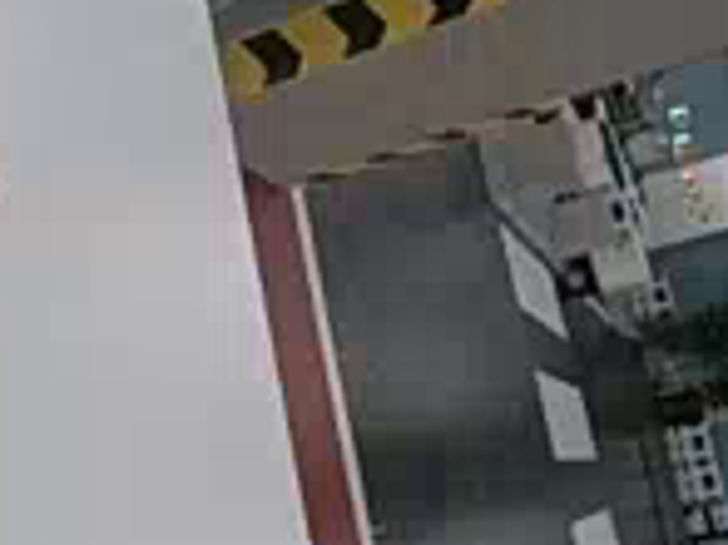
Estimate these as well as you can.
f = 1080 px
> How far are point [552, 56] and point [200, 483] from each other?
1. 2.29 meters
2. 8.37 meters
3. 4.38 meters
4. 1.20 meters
1.
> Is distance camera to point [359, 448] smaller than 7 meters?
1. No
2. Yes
2.
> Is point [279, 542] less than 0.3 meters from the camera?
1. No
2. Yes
1.
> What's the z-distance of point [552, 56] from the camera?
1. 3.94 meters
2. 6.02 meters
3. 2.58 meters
3.
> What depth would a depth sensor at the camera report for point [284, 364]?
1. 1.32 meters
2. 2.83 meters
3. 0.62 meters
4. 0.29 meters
2.
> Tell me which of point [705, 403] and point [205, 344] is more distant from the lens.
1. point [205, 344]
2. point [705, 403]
2.
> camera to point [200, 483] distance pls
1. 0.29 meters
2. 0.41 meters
2.
